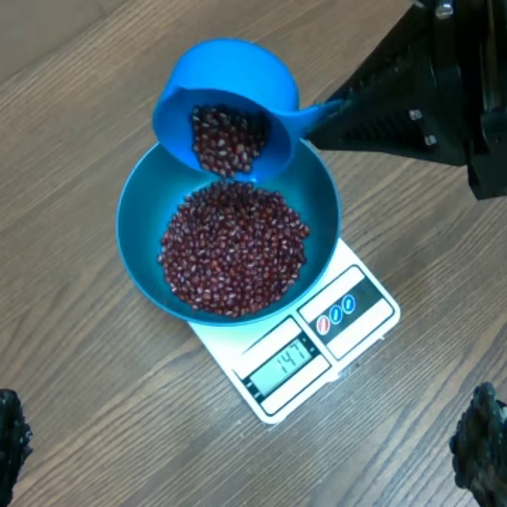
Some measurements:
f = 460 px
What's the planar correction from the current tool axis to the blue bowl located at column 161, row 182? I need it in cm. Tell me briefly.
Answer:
Shift 7.4 cm to the left and 4.1 cm down.
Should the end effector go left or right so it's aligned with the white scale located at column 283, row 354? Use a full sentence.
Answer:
With the gripper as reference, the white scale located at column 283, row 354 sits to the right.
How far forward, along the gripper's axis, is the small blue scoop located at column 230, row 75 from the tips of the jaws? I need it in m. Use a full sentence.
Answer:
Along the gripper's pointing direction, the small blue scoop located at column 230, row 75 lies ahead of the fingertips by 0.184 m.
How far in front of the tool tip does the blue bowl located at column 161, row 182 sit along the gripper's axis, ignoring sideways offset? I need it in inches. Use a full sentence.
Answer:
Measured along the approach axis, the fingertips are short of the blue bowl located at column 161, row 182 by 11.7 in.
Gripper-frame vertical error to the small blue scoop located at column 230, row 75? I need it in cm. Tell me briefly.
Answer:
Move 5.1 cm up.
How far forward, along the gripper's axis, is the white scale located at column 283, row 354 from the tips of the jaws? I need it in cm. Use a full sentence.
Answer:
Along where the gripper points, the separation between its tips and the white scale located at column 283, row 354 is 24.0 cm.
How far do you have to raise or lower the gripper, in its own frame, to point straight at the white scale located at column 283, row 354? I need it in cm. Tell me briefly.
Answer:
Go 17.3 cm down.
